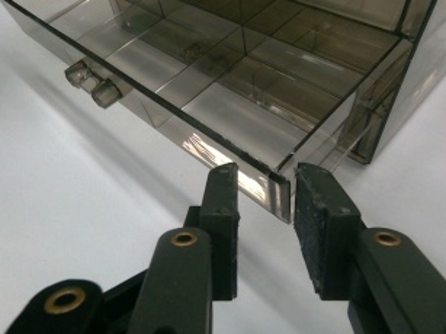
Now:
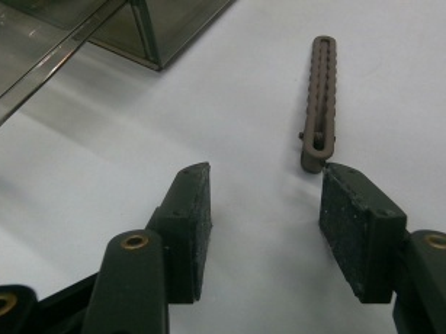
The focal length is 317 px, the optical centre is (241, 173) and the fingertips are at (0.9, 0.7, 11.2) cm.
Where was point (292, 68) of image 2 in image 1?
out of view
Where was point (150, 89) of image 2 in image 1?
[357, 179]
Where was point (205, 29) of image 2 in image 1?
[398, 126]
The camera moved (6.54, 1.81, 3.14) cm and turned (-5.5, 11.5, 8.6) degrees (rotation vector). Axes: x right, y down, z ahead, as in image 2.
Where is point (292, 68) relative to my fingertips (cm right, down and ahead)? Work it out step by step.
In image 1: out of view, so can't triangulate
Estimated depth ≈ 14.7 cm
Right of the camera = (x - centre x) × depth / focal length = (292 - 241) × 14.7 / 317 = 2.4 cm
Down from the camera = (y - centre y) × depth / focal length = (68 - 173) × 14.7 / 317 = -4.9 cm
Offset = (right, down, depth) - fingertips = (2.4, -4.9, 14.7) - (0.9, 0.7, 11.2) = (1.5, -5.6, 3.5) cm
Would the fingertips close on that exact spot? no
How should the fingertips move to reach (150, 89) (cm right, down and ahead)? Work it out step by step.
In image 1: (357, 179)
Lens distortion: small
Without the rotation = (357, 179) rotated by (5.5, -11.5, -8.6) degrees = (287, 137)
Disparity in x = 287 - 150 = 137 px
Pixels from centre = 287 - 241 = 46 px
Depth = (focal length × move right - pixels from centre × move ahead) / disparity = (317 × 6.54 - 46 × 3.14) / 137 = (2073.18 - 144.44) / 137 = 1928.74 / 137 = 14.1 cm
Right of the camera = (x - centre x) × depth / focal length = (150 - 241) × 14.1 / 317 = -4.0 cm
Down from the camera = (y - centre y) × depth / focal length = (89 - 173) × 14.1 / 317 = -3.7 cm
Offset = (right, down, depth) - fingertips = (-4.0, -3.7, 14.1) - (0.9, 0.7, 11.2) = (-4.9, -4.4, 2.9) cm
Would the fingertips close on that exact spot? no
